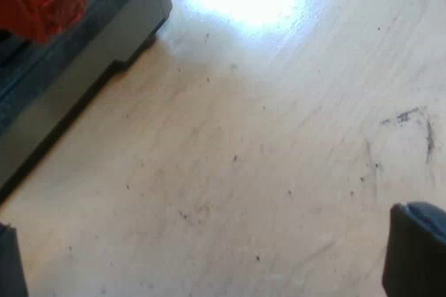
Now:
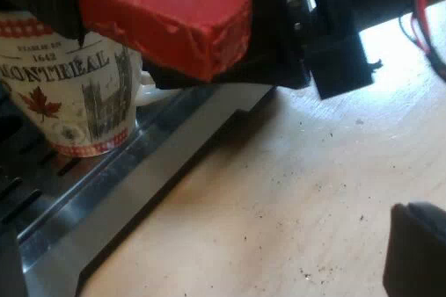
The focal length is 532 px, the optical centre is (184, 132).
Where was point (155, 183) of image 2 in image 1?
[31, 141]
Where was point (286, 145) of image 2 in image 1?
[165, 93]
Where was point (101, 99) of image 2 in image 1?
moved
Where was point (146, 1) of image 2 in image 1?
out of view
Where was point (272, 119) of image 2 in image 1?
[151, 68]
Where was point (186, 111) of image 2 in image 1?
[58, 65]
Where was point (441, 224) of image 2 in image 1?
on the gripper
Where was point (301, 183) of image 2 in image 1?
[180, 129]
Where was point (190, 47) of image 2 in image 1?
[20, 10]
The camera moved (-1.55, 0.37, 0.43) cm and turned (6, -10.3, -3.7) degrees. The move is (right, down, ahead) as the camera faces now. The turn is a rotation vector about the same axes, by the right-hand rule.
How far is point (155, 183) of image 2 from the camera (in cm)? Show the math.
Match in image 1: (31, 141)
Lens distortion: small
With the camera's turn undone = (31, 141) rotated by (-6, 10.3, 3.7) degrees = (128, 189)
Parallax in x = 128 - 155 = -27 px
Pixels from centre = 128 - 184 = -56 px
Depth = (focal length * move right - pixels from centre * move ahead) / parallax = (532 * (-1.55) - (-56) * 0.43) / (-27) = (-824.6 - (-24.08)) / (-27) = -800.52 / (-27) = 29.6 cm
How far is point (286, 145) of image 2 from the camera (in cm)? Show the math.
Match in image 1: (165, 93)
Lens distortion: small
With the camera's turn undone = (165, 93) rotated by (-6, 10.3, 3.7) degrees = (262, 151)
Parallax in x = 262 - 286 = -24 px
Pixels from centre = 262 - 184 = 78 px
Depth = (focal length * move right - pixels from centre * move ahead) / parallax = (532 * (-1.55) - 78 * 0.43) / (-24) = (-824.6 - 33.54) / (-24) = -858.14 / (-24) = 35.8 cm
